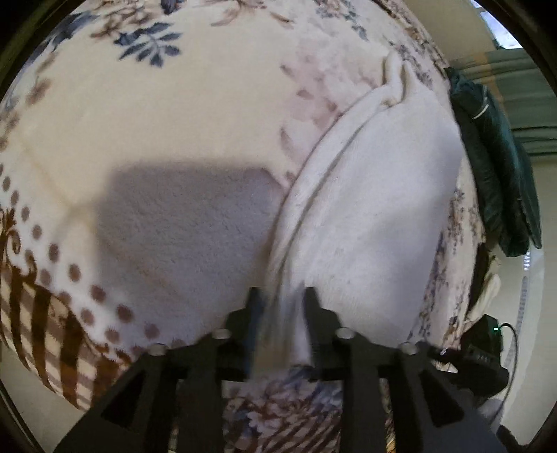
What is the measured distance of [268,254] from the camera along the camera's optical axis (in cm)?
14.5

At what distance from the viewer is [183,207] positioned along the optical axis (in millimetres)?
114

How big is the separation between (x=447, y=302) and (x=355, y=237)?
0.424 metres

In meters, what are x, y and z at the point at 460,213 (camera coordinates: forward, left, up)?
(0.430, -0.493, 0.066)

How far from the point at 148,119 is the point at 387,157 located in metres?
0.213

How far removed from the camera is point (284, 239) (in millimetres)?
143

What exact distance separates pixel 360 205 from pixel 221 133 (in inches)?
4.88

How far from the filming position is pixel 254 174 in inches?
5.38

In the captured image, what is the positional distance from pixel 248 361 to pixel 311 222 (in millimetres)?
102

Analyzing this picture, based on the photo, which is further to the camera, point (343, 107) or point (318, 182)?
point (343, 107)

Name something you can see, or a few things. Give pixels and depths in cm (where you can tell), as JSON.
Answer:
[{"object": "cable", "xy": [516, 353]}, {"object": "dark green cloth", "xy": [494, 157]}, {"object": "white knit garment", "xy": [376, 195], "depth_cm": 18.1}, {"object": "floral fleece blanket", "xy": [181, 115], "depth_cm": 10.8}]

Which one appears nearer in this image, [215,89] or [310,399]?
[215,89]

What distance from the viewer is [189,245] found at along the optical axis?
0.383ft

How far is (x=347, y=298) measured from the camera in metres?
0.166

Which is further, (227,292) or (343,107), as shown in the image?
(343,107)

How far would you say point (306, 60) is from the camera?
15.7 centimetres

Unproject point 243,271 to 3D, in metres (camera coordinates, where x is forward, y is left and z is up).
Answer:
(0.135, 0.024, -0.022)

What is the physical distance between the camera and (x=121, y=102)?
0.280ft
